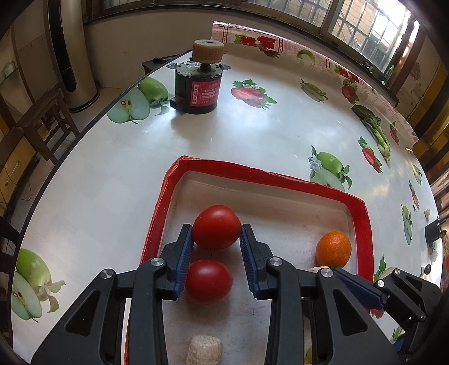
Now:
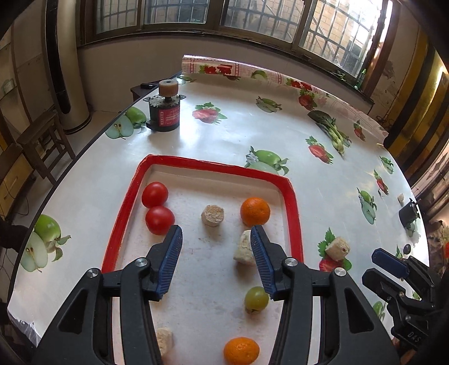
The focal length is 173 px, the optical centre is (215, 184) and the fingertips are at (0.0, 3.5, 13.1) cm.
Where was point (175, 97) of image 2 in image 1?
[215, 66]
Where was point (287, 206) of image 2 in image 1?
[358, 235]
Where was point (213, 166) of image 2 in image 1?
[276, 180]
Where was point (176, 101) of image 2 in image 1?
[217, 71]
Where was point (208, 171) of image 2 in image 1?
[269, 185]
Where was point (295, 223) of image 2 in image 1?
[368, 257]
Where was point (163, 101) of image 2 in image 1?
[198, 70]
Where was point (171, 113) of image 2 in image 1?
[210, 88]
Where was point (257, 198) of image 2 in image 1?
[341, 235]
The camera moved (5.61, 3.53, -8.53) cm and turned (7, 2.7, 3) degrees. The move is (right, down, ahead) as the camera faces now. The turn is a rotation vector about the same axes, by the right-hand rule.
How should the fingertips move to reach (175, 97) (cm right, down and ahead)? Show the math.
In image 1: (215, 66)
Lens distortion: too large to triangulate
Depth by eye ≈ 28.4 cm
Right of the camera ≈ -7.4 cm
Down from the camera ≈ -15.9 cm
Offset = (right, down, depth) - fingertips = (-7.4, -15.9, 28.4) - (0.0, 3.5, 13.1) = (-7.4, -19.4, 15.3) cm
Between the fingers? no
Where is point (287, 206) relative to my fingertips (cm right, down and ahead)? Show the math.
In image 1: (358, 235)
Lens distortion: too large to triangulate
Depth by eye ≈ 22.6 cm
Right of the camera ≈ 10.0 cm
Down from the camera ≈ 3.1 cm
Offset = (right, down, depth) - fingertips = (10.0, 3.1, 22.6) - (0.0, 3.5, 13.1) = (10.0, -0.4, 9.5) cm
Between the fingers? no
